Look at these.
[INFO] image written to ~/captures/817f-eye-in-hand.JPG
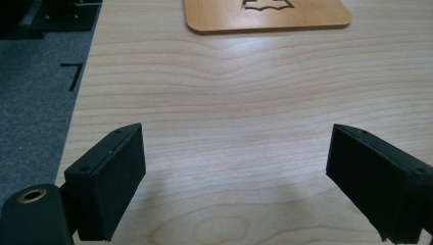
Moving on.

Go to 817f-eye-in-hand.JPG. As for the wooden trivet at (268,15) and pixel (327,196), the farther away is the wooden trivet at (268,15).
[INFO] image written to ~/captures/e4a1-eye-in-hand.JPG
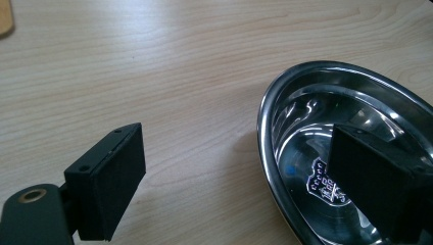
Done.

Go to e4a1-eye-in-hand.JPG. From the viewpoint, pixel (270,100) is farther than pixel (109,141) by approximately twenty-nine millimetres.
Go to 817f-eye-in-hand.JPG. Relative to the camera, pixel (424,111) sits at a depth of one hundred forty-three millimetres.
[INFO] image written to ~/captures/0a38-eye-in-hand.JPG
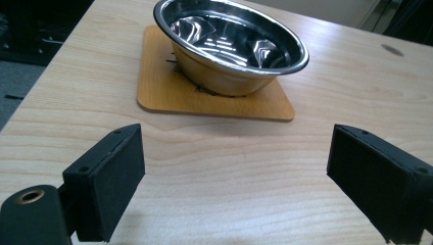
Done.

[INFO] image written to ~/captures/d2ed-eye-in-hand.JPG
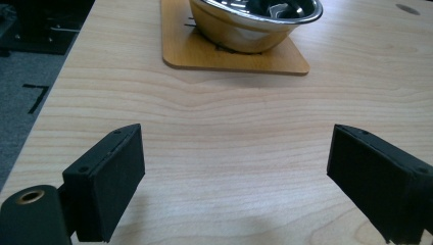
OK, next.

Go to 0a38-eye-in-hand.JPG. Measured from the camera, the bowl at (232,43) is two hundred forty-one millimetres away.
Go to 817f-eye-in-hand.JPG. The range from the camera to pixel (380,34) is one hundred eighty-three millimetres.
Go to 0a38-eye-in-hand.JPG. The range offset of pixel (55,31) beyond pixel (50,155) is one thousand one hundred forty-one millimetres.
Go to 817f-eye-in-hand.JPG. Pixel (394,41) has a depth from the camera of one hundred seventy-eight millimetres.
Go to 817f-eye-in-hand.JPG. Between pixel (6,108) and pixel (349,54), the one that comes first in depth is pixel (349,54).
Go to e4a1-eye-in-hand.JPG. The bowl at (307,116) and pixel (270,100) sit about sixty-eight millimetres from each other.
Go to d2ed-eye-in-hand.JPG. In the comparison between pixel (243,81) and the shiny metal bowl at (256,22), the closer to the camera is the shiny metal bowl at (256,22).
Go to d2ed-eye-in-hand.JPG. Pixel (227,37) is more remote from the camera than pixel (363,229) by sixty-five millimetres.
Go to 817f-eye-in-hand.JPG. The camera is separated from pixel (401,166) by sixty-three millimetres.
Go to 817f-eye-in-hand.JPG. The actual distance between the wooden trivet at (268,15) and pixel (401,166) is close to one hundred fifty-seven millimetres.
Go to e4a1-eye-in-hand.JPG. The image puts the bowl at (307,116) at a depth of one hundred sixty millimetres.
